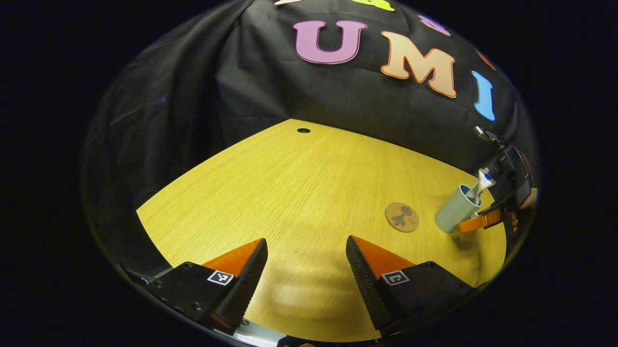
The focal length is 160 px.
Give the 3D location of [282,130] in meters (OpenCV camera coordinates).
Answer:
(-0.105, -0.207, 0.570)

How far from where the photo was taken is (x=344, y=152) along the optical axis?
1.509 ft

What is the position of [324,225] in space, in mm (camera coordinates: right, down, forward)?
(24, 90, 237)

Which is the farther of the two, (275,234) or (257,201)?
(257,201)

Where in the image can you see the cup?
(454, 209)

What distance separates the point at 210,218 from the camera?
0.707ft

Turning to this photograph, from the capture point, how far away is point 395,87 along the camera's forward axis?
43.5cm

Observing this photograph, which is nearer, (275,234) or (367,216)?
(275,234)

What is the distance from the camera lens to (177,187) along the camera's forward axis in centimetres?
25.6

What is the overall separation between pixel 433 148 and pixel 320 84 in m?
0.590

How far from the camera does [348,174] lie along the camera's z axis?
1.196 feet

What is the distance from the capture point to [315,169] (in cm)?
36.8

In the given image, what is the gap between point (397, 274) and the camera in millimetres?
64

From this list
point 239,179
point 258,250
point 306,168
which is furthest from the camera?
point 306,168

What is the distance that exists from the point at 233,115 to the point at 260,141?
0.337 m

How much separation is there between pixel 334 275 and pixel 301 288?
48 mm

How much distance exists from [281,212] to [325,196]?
94 mm

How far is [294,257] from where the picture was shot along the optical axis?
18.6 cm

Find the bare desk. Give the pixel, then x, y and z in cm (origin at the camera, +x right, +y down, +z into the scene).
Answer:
(299,193), at (-1.9, 3.5, 29.6)

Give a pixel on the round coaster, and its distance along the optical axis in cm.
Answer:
(401, 217), 25.8 cm
